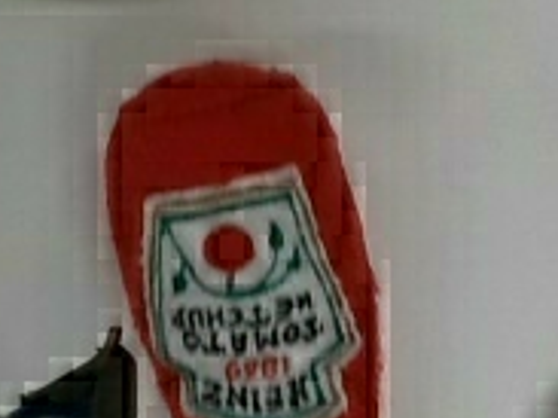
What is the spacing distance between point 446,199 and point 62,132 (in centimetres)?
10.9

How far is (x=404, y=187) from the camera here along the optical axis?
26.8 cm

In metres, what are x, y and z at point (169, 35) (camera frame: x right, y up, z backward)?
(-0.031, 0.049, -0.260)

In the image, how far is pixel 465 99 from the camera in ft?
0.88

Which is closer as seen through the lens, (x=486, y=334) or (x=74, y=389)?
(x=74, y=389)

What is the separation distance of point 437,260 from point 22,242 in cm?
11.6

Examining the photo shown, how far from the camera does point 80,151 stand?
25.8cm

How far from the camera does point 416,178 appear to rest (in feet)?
0.88

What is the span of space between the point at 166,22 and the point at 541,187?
0.11 metres

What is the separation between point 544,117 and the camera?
0.27 metres

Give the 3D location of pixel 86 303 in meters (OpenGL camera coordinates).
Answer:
(-0.054, -0.027, -0.261)

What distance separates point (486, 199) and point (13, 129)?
13.3 centimetres

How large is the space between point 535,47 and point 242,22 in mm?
80

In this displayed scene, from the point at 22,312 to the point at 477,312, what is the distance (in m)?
0.13

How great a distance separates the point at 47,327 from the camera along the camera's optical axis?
0.852ft

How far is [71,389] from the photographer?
132mm

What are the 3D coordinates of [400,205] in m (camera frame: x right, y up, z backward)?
(0.034, 0.001, -0.268)

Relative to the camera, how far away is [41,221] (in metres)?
0.26

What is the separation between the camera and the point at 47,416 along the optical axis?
12.3cm

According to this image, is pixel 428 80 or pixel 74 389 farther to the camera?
pixel 428 80
